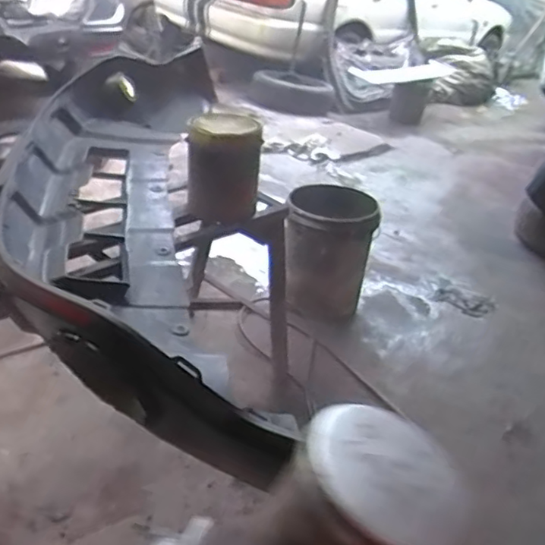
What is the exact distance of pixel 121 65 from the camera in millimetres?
1722

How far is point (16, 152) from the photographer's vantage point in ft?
3.88

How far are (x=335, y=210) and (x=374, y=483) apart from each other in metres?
1.48

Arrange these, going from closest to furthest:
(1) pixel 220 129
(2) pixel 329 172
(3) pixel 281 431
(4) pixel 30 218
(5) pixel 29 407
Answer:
1. (3) pixel 281 431
2. (4) pixel 30 218
3. (1) pixel 220 129
4. (5) pixel 29 407
5. (2) pixel 329 172

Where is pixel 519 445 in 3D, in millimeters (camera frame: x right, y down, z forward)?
(638, 446, 1468)

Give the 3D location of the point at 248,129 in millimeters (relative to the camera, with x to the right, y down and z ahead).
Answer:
(-51, -305, 1211)

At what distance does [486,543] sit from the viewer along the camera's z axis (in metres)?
1.18

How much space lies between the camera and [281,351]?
5.314 feet

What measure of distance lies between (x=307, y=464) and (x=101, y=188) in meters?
1.18

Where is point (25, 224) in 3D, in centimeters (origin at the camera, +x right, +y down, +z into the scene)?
(-47.4, -9.3, 109.1)

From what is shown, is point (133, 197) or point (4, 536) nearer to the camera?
point (4, 536)

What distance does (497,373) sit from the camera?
1.66m

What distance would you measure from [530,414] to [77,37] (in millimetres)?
2432

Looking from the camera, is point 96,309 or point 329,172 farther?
point 329,172

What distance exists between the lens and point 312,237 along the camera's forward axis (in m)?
1.68

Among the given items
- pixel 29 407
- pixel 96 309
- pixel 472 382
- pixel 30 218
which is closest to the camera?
pixel 96 309

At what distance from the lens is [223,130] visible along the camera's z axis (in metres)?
1.21

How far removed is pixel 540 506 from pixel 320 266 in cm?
85.3

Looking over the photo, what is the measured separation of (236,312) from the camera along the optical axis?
1707 mm

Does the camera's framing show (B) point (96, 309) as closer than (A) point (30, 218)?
Yes

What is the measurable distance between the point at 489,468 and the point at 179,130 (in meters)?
1.27

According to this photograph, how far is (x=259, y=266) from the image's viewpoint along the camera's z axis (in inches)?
85.91

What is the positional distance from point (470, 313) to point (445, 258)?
1.188ft
